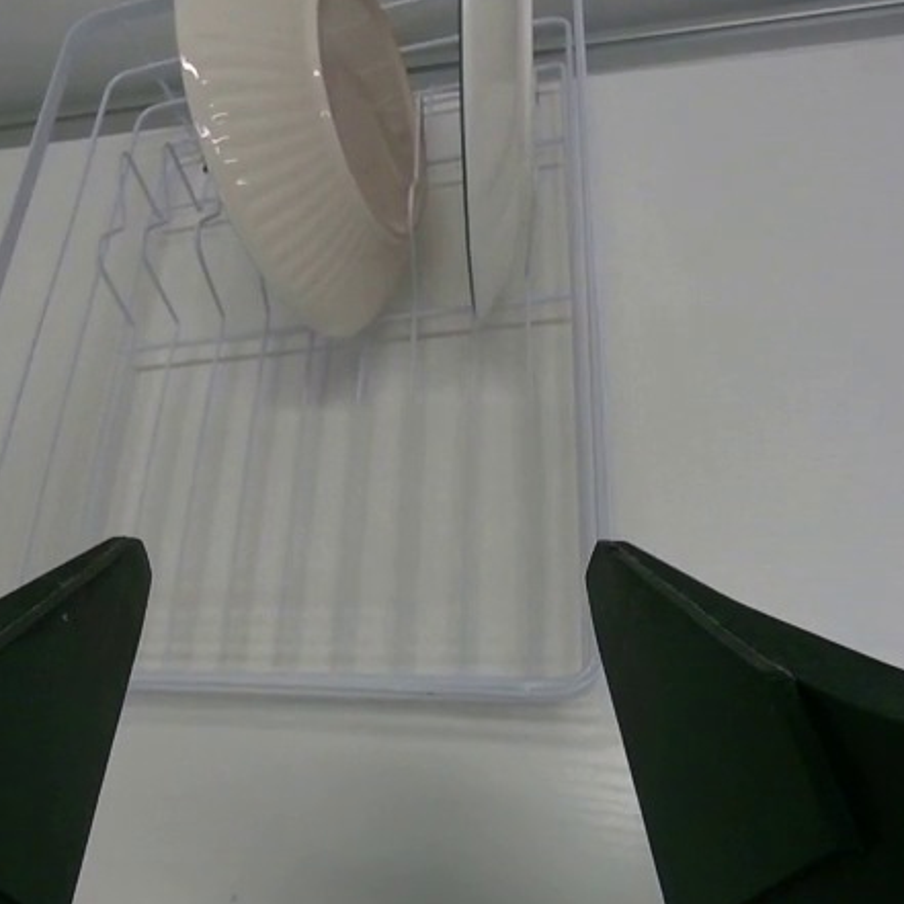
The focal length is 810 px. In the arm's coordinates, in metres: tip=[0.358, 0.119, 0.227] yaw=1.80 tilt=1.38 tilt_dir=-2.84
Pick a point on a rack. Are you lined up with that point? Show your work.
Rack: pixel (367, 513)
Going straight down, the gripper lands at: (551, 752)
Gap right in the image ≈ -0.081 m
Gap up in the image ≈ 0.121 m
Image right, in the arm's axes = (cos(yaw), sin(yaw)) = (cos(1.80), sin(1.80)) = (-0.227, 0.974)
Image up, in the arm's axes = (-sin(yaw), cos(yaw)) = (-0.974, -0.227)
Move = gap right * image right + gap up * image up = -0.081 * (-0.227, 0.974) + 0.121 * (-0.974, -0.227) = (-0.099, -0.106) m
Target = tip + move = (0.358, 0.119) + (-0.099, -0.106) = (0.259, 0.013) m
Length of the move = sqrt((-0.099)^2 + (-0.106)^2) = 0.145 m
Lined up (within 0.02 m)? 0.145 >= 0.02, so no
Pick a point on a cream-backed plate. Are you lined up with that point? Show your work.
Cream-backed plate: pixel (294, 76)
Going straight down, the gripper lands at: (551, 752)
Gap right in the image ≈ -0.050 m
Gap up in the image ≈ 0.235 m
Image right, in the arm's axes = (cos(yaw), sin(yaw)) = (cos(1.80), sin(1.80)) = (-0.227, 0.974)
Image up, in the arm's axes = (-sin(yaw), cos(yaw)) = (-0.974, -0.227)
Move = gap right * image right + gap up * image up = -0.050 * (-0.227, 0.974) + 0.235 * (-0.974, -0.227) = (-0.218, -0.102) m
Target = tip + move = (0.358, 0.119) + (-0.218, -0.102) = (0.140, 0.017) m
Length of the move = sqrt((-0.218)^2 + (-0.102)^2) = 0.241 m
Lined up (within 0.02 m)? 0.241 >= 0.02, so no
